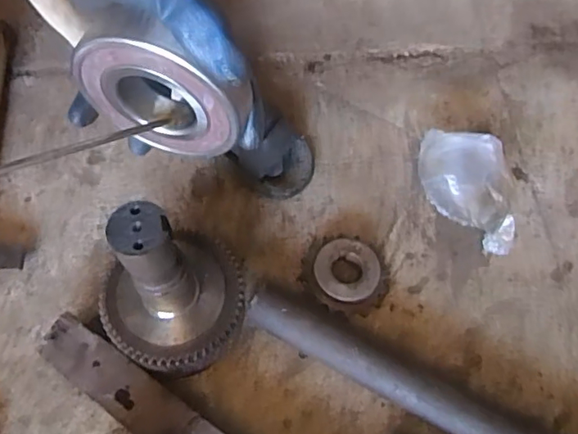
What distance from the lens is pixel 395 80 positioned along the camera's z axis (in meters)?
0.76

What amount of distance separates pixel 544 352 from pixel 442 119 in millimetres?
317

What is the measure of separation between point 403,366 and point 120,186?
0.40 meters

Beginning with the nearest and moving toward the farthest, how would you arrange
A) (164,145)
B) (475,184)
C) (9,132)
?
(164,145) → (475,184) → (9,132)

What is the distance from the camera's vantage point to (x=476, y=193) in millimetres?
624

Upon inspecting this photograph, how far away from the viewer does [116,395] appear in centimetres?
50.4

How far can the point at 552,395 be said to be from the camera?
57.3 centimetres

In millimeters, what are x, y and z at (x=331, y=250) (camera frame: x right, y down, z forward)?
(46, 38, 605)

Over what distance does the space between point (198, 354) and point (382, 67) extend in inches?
19.38

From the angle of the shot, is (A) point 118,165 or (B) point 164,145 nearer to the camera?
(B) point 164,145

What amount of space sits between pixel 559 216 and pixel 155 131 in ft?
1.75

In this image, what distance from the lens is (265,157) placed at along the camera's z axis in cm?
64.7

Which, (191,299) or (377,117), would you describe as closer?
(191,299)

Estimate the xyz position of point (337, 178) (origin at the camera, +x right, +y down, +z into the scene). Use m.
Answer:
(0.060, -0.049, 0.681)

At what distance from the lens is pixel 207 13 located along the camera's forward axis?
0.27 metres

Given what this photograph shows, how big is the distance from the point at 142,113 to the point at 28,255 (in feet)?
1.20

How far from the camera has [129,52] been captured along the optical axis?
0.936 feet

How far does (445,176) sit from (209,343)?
335 mm

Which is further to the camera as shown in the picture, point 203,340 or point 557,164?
point 557,164

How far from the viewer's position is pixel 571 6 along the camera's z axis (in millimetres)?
845

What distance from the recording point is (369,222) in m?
0.65

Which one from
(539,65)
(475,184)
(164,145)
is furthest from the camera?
(539,65)

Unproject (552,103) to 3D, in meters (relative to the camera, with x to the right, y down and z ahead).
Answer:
(0.348, -0.150, 0.733)
